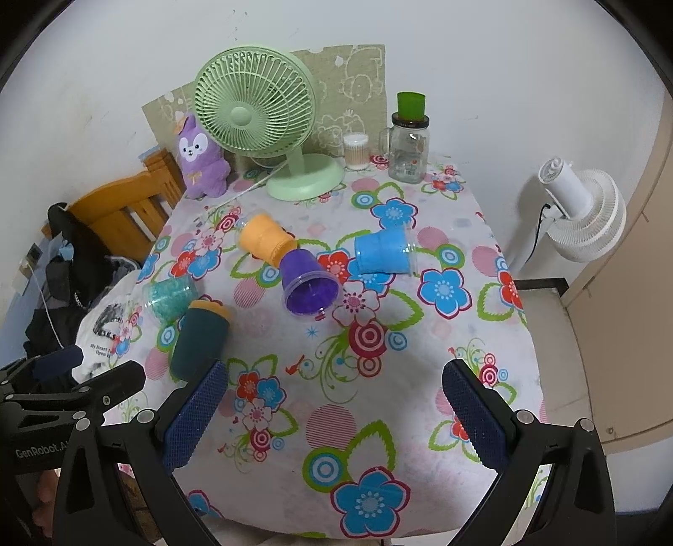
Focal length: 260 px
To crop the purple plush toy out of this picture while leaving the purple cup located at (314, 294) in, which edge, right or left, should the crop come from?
Left.
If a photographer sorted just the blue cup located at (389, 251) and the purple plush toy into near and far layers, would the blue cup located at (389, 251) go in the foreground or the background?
The foreground.
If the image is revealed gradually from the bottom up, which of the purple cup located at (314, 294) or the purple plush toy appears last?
The purple plush toy.
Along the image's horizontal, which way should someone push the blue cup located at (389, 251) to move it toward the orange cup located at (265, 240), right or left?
Left.
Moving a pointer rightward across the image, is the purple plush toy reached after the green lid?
No.
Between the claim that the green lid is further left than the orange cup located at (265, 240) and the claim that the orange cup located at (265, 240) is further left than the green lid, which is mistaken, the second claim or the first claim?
The first claim.
